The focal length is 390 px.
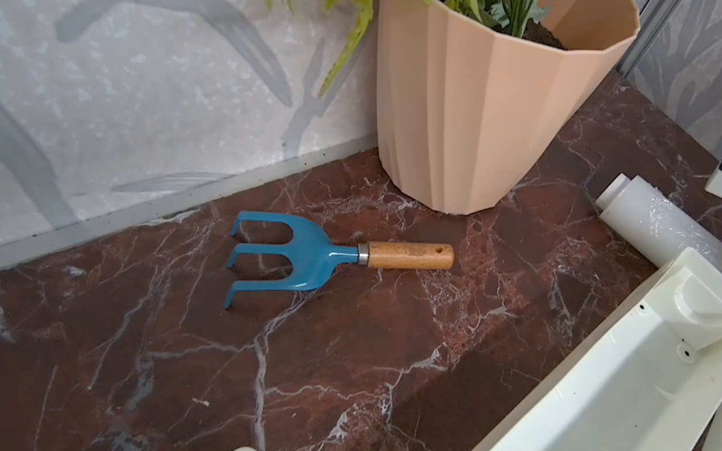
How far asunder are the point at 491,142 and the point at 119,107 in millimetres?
287

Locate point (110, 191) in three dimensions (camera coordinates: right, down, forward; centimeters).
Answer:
(-21.5, -2.4, 37.2)

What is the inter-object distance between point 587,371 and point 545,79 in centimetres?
23.1

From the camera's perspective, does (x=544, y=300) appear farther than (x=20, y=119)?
Yes

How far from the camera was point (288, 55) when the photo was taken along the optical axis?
37.3 centimetres

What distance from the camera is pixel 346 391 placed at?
0.29 meters

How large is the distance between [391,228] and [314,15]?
18.5cm

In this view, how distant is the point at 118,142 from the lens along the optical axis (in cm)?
34.7

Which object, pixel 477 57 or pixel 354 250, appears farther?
pixel 354 250

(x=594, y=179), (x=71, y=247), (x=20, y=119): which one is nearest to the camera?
(x=20, y=119)

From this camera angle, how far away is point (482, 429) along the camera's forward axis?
280 mm

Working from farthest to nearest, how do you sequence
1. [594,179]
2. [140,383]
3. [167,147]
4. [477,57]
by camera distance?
[594,179] > [167,147] > [140,383] > [477,57]

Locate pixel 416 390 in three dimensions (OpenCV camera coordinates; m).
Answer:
(0.044, 0.122, 0.293)

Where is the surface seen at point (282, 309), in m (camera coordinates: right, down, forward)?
(-0.062, 0.066, 0.322)

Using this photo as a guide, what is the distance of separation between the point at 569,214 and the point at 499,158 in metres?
0.16

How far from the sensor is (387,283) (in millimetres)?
347

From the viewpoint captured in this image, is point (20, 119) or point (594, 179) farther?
point (594, 179)

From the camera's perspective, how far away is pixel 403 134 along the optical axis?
0.35 metres

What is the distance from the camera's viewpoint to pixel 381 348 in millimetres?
311

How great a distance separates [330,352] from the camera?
30.5 centimetres

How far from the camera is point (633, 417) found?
0.29 m

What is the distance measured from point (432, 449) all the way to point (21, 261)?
0.34m

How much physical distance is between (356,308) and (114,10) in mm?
253
